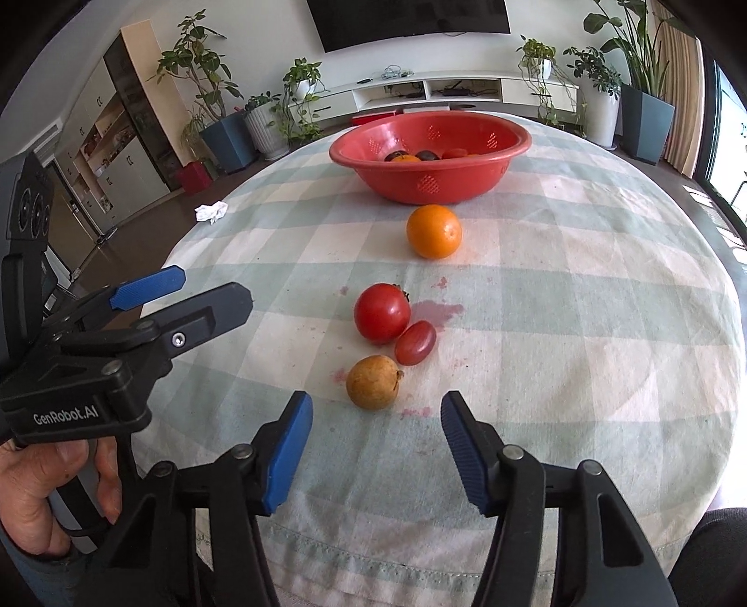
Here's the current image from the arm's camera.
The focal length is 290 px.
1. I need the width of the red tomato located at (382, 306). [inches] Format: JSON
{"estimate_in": 1.2}
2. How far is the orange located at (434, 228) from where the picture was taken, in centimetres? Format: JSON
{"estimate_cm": 17.5}
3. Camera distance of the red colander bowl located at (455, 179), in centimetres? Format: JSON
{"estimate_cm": 19.4}
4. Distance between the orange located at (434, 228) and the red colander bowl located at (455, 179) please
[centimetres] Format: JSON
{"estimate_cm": 5.8}
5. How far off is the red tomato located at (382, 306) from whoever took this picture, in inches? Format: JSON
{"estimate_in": 5.9}
